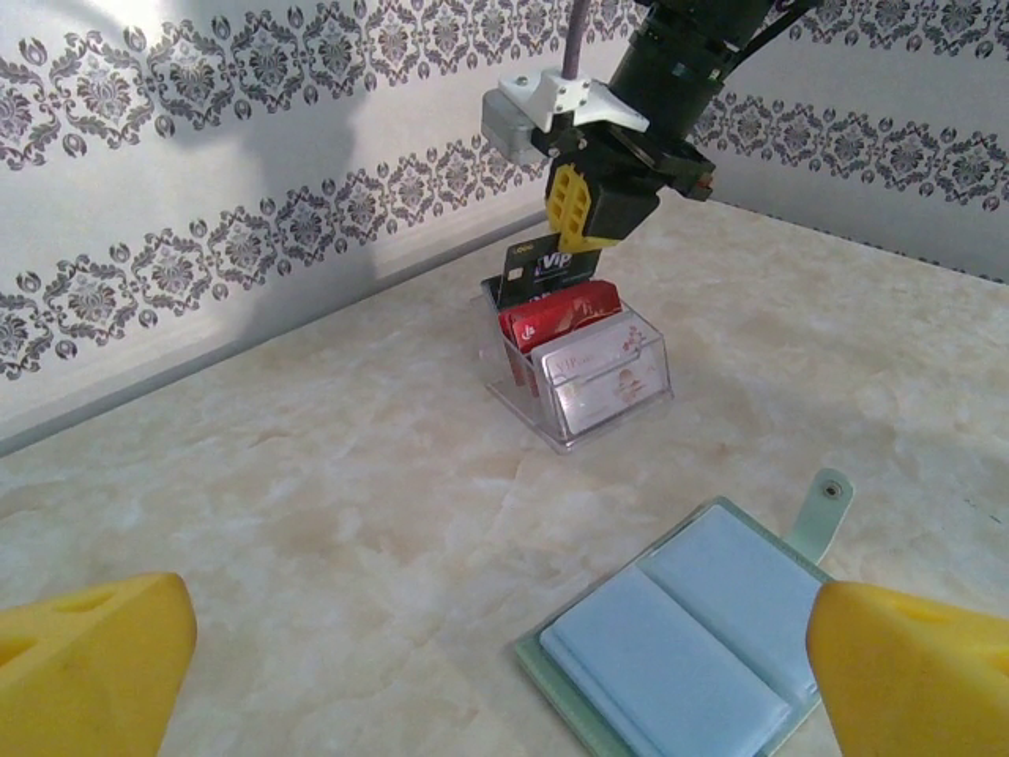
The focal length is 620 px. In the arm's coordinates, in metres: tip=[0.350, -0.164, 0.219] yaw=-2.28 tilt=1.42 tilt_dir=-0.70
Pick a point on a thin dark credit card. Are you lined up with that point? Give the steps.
Thin dark credit card: pixel (538, 268)
Spot straight below the gripper: below the image
Error right in the image ≈ 0.025 m
Error up in the image ≈ 0.343 m
Image right, in the arm's axes = (cos(yaw), sin(yaw)) = (cos(-2.28), sin(-2.28)) = (-0.651, -0.759)
Image up, in the arm's axes = (-sin(yaw), cos(yaw)) = (0.759, -0.651)
Move = error right × image right + error up × image up = 0.025 × (-0.651, -0.759) + 0.343 × (0.759, -0.651) = (0.244, -0.242) m
Target = tip + move = (0.350, -0.164) + (0.244, -0.242) = (0.594, -0.406) m
Length of the move = √(0.244² + (-0.242)²) = 0.344 m
Lined up (within 0.02 m)? 0.344 ≥ 0.02, so no
